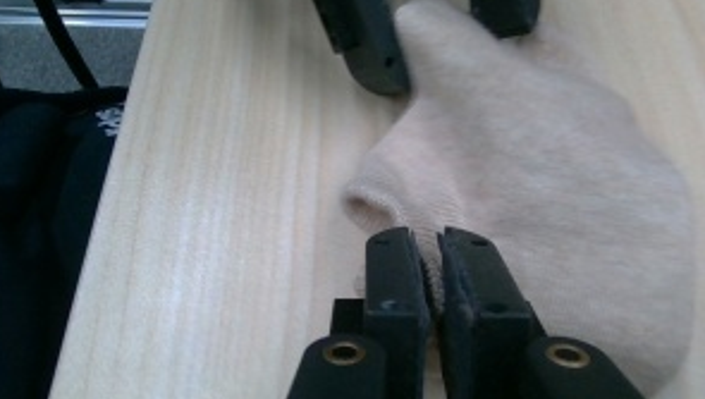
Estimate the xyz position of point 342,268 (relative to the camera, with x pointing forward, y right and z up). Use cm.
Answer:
(13.6, -0.2, -1.8)

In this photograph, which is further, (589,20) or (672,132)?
(589,20)

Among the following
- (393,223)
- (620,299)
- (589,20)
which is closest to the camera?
(620,299)

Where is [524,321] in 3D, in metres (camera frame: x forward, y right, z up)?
(0.070, 0.024, -0.017)

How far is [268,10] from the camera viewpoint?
18.8cm

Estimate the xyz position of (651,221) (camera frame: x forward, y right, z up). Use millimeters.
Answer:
(109, 65, -5)

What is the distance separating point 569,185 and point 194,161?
0.103m

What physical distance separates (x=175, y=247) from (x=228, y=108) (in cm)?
4.9

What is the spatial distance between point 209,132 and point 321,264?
0.056m

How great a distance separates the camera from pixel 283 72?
0.566ft

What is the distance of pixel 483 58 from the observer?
0.156 meters

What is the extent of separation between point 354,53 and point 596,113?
7.0 centimetres

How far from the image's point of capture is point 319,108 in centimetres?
16.5

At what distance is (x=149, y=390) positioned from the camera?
120mm

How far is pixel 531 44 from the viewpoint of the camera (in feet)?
0.586

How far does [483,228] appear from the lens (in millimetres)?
119

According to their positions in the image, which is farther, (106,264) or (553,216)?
(106,264)

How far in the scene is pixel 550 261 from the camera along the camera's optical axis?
107 millimetres

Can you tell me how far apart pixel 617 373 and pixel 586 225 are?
5.5cm

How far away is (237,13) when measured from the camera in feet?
0.615

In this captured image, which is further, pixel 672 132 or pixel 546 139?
pixel 672 132

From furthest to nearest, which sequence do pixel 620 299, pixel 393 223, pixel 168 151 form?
pixel 168 151 → pixel 393 223 → pixel 620 299

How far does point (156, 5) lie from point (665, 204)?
0.564 feet
